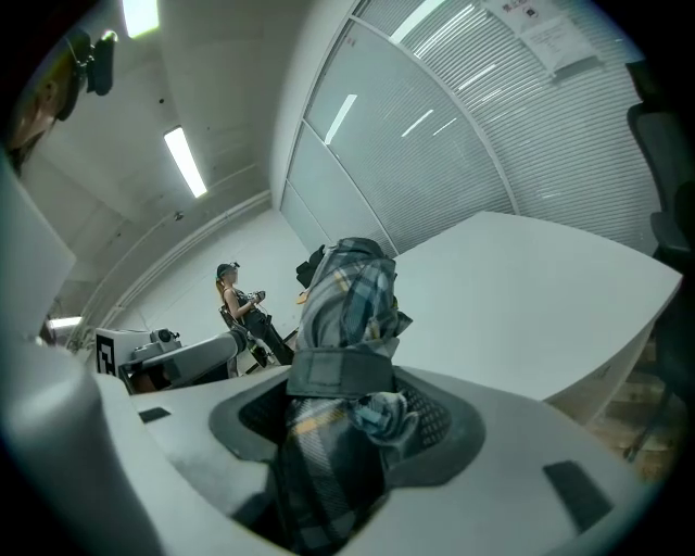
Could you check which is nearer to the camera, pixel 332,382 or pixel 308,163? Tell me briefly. Going with pixel 332,382.
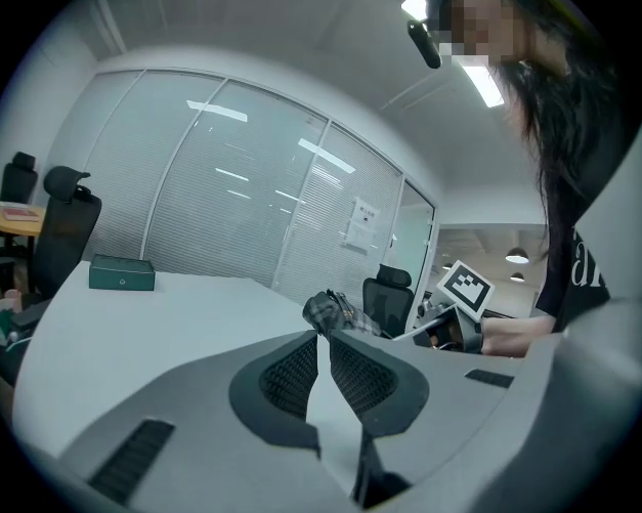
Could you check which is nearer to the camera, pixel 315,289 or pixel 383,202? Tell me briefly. Going with pixel 315,289.
